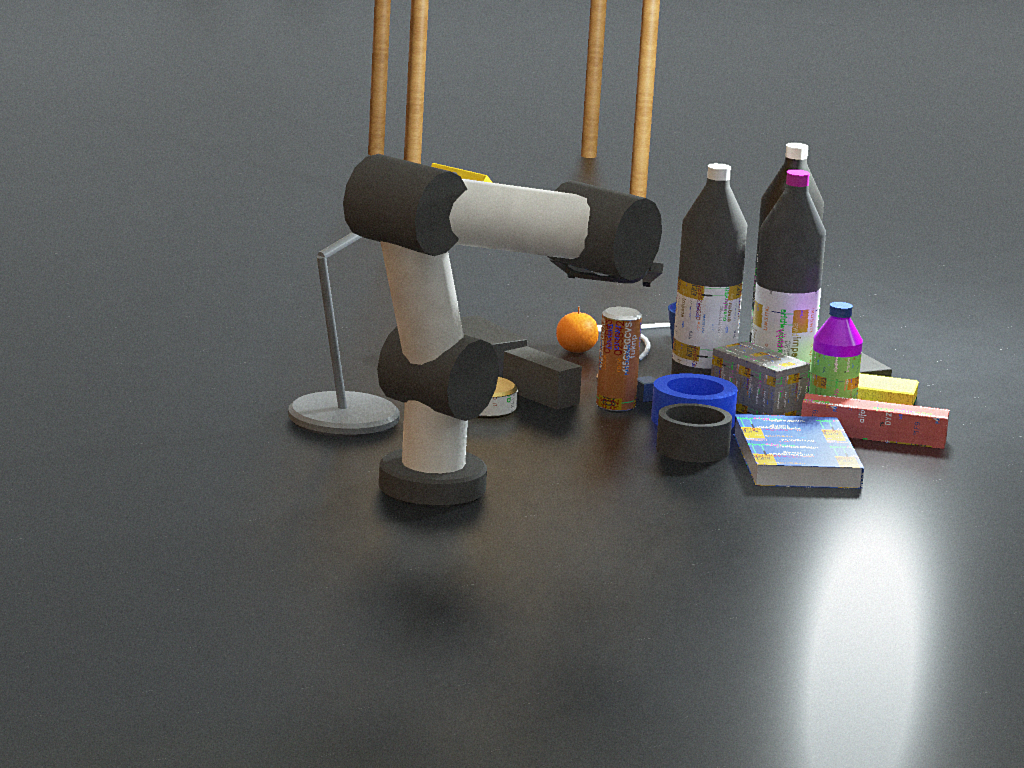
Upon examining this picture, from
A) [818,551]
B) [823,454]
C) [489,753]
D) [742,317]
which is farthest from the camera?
[742,317]

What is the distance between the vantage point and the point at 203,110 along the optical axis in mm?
5760

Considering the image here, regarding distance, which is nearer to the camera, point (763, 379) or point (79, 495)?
point (79, 495)

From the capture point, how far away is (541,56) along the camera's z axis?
638.4 cm

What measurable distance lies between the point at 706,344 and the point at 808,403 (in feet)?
0.621

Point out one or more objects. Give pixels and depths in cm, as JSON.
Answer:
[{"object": "bottle", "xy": [836, 355], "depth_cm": 419.2}, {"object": "box", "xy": [882, 420], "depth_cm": 414.7}]

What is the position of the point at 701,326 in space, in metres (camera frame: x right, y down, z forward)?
(0.256, -0.078, 4.271)

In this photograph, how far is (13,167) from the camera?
5283 mm

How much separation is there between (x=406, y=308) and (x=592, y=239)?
235 millimetres

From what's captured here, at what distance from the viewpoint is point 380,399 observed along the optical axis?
4.150 metres

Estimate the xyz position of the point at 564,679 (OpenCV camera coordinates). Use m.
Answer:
(0.055, 0.312, 3.339)

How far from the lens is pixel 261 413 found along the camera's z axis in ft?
13.531

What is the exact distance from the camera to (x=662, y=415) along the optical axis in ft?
13.307

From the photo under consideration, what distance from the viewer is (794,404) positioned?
4.218 metres

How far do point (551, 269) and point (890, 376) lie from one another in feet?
2.237

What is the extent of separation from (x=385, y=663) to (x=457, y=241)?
591 millimetres

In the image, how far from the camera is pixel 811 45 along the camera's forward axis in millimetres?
6646

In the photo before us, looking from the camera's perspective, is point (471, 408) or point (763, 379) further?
point (763, 379)
